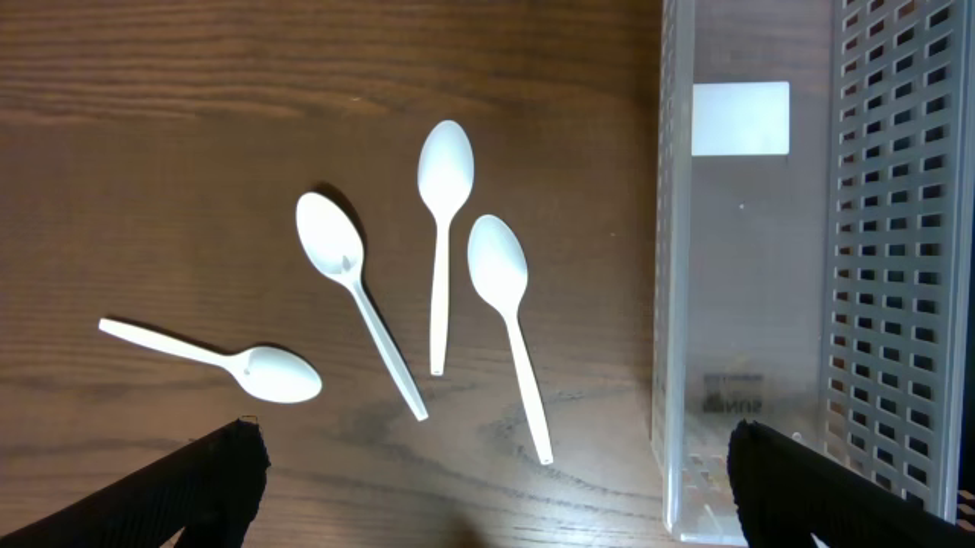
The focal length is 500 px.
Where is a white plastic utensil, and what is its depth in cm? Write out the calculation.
Location: (445, 174)
Edges: (445, 121), (445, 353)
Size in the image = 353 - 121 = 232 px
Real size ≈ 15.5 cm
Distance = focal length × real size / size in the image = 500 × 15.5 / 232 = 33.4 cm
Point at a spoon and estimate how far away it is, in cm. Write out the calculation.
Location: (495, 256)
Edges: (487, 214), (531, 435)
Size in the image = √((531 - 487)² + (435 - 214)²) = 225 px
Real size ≈ 14.9 cm
Distance = focal length × real size / size in the image = 500 × 14.9 / 225 = 33.1 cm
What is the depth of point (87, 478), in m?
0.36
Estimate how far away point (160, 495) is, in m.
0.07
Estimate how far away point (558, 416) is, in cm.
32.7
